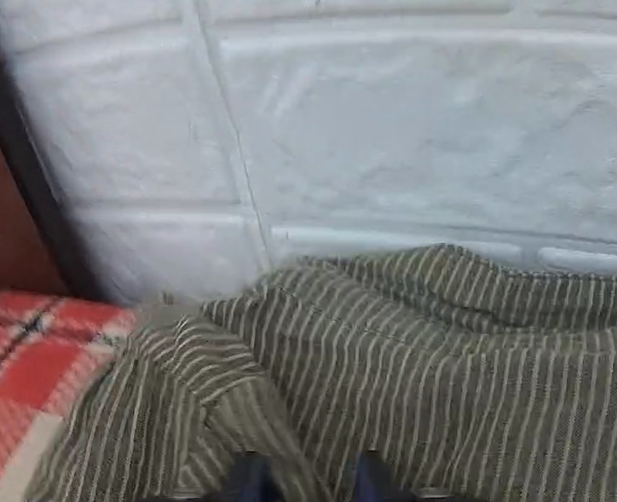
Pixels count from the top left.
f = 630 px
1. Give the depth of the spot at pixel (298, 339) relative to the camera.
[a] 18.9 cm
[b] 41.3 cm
a
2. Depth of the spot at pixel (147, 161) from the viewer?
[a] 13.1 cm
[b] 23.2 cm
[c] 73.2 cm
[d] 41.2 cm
b
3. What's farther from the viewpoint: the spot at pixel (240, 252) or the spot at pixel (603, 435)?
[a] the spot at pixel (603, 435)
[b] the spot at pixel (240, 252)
b
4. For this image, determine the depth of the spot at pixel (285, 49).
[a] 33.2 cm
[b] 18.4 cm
b
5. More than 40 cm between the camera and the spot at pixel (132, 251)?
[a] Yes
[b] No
b
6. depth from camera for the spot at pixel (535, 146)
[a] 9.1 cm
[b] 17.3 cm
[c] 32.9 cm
b
